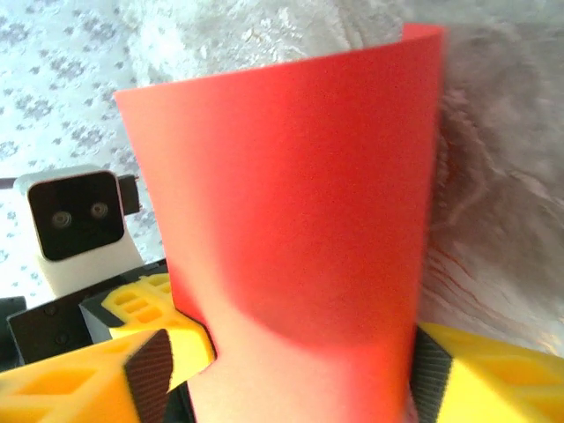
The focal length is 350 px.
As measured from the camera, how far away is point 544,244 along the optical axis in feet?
0.302

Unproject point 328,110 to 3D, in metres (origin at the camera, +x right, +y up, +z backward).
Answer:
(0.008, 0.019, -0.064)

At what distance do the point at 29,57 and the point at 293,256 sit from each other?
0.649m

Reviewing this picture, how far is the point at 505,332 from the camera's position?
109mm

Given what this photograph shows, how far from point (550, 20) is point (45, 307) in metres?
0.213

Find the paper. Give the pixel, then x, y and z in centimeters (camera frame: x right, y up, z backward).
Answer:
(300, 195), at (0.4, 0.4, -7.4)

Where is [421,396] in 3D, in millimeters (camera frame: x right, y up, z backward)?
(35, -46, -85)

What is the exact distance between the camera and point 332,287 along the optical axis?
81mm

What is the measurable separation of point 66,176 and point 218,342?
0.112 meters

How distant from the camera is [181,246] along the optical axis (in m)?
0.116

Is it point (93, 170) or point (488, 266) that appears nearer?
point (488, 266)

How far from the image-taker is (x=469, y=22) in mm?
94

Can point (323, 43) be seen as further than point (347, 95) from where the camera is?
Yes

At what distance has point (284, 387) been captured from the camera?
0.360 feet

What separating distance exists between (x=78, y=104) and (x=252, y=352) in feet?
2.026

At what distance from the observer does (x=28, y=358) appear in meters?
0.156

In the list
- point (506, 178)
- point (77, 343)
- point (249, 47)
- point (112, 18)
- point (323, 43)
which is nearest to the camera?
point (506, 178)

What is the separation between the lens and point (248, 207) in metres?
0.083
